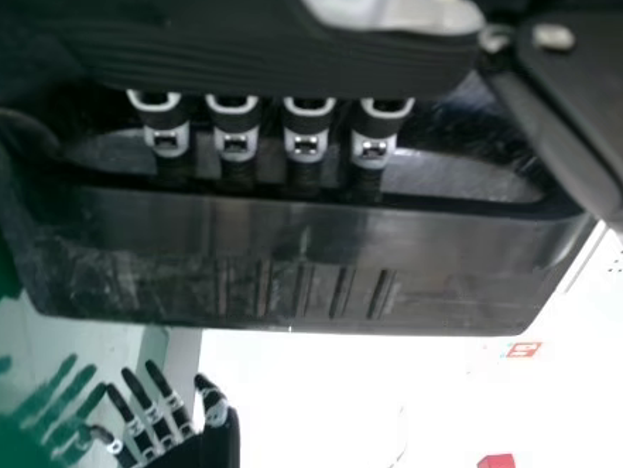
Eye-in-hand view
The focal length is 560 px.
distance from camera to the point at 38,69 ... 5.9 inches
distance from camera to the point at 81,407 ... 14.6 inches
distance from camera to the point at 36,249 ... 8.3 inches
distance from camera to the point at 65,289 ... 9.1 inches
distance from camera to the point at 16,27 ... 5.5 inches
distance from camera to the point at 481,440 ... 46.7 inches
